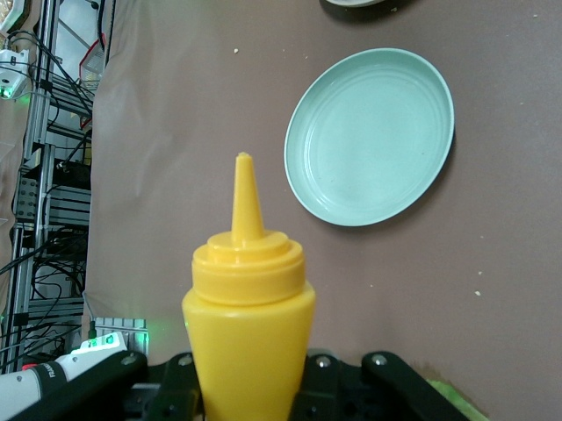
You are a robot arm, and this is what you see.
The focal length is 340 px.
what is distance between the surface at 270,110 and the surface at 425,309 33.4 cm.
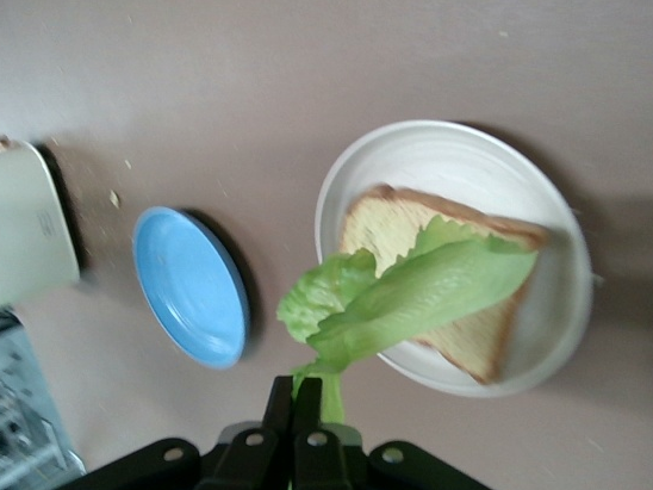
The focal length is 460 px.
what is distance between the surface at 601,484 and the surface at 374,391 18.7 cm.
